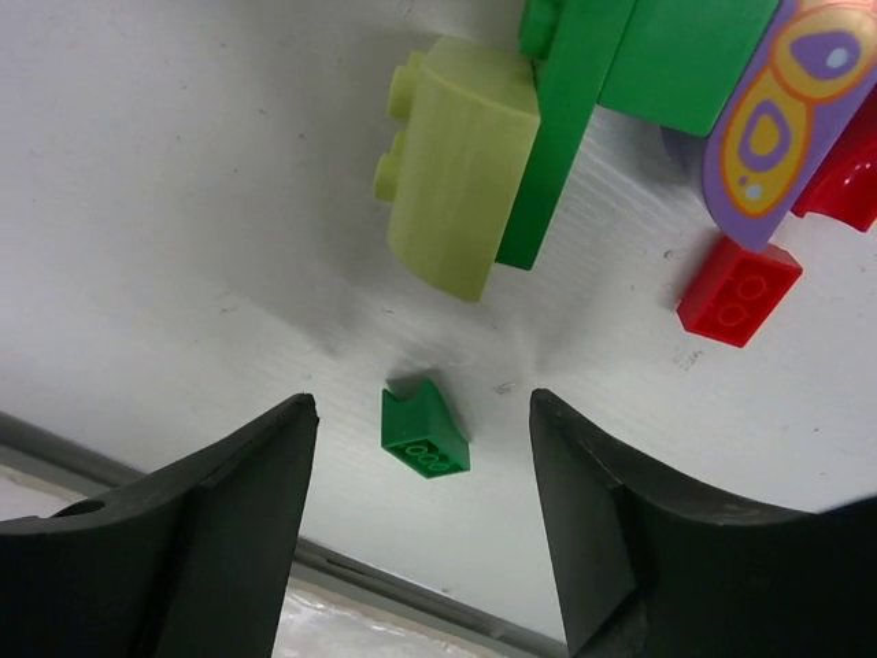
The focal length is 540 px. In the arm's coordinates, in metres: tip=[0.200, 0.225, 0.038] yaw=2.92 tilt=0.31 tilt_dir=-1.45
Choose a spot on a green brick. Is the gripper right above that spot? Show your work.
Green brick: pixel (421, 435)
Where the gripper would land: (429, 368)
Error right in the image ~ 0.000 m
Error up in the image ~ -0.012 m
Image right, in the arm's axes = (cos(yaw), sin(yaw)) = (cos(2.92), sin(2.92)) = (-0.976, 0.220)
Image up, in the arm's axes = (-sin(yaw), cos(yaw)) = (-0.220, -0.976)
Move = error right * image right + error up * image up = 0.000 * (-0.976, 0.220) + (-0.012) * (-0.220, -0.976) = (0.003, 0.012) m
Goal = tip + move = (0.200, 0.225) + (0.003, 0.012) = (0.203, 0.237) m
Distance to move = sqrt(0.003**2 + 0.012**2) = 0.012 m
Lined up (within 0.02 m)? 0.012 < 0.02, so yes
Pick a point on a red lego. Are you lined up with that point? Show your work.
Red lego: pixel (742, 284)
Where the gripper would land: (429, 368)
Error right in the image ~ 0.074 m
Error up in the image ~ 0.038 m
Image right, in the arm's axes = (cos(yaw), sin(yaw)) = (cos(2.92), sin(2.92)) = (-0.976, 0.220)
Image up, in the arm's axes = (-sin(yaw), cos(yaw)) = (-0.220, -0.976)
Move = error right * image right + error up * image up = 0.074 * (-0.976, 0.220) + 0.038 * (-0.220, -0.976) = (-0.081, -0.021) m
Goal = tip + move = (0.200, 0.225) + (-0.081, -0.021) = (0.119, 0.204) m
Distance to move = sqrt((-0.081)**2 + (-0.021)**2) = 0.084 m
Lined up (within 0.02 m)? 0.084 >= 0.02, so no
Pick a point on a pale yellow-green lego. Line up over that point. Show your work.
Pale yellow-green lego: pixel (448, 174)
Where the gripper would land: (429, 368)
Error right in the image ~ 0.011 m
Error up in the image ~ 0.073 m
Image right, in the arm's axes = (cos(yaw), sin(yaw)) = (cos(2.92), sin(2.92)) = (-0.976, 0.220)
Image up, in the arm's axes = (-sin(yaw), cos(yaw)) = (-0.220, -0.976)
Move = error right * image right + error up * image up = 0.011 * (-0.976, 0.220) + 0.073 * (-0.220, -0.976) = (-0.027, -0.069) m
Goal = tip + move = (0.200, 0.225) + (-0.027, -0.069) = (0.173, 0.156) m
Distance to move = sqrt((-0.027)**2 + (-0.069)**2) = 0.074 m
Lined up already (within 0.02 m)? 0.074 >= 0.02, so no
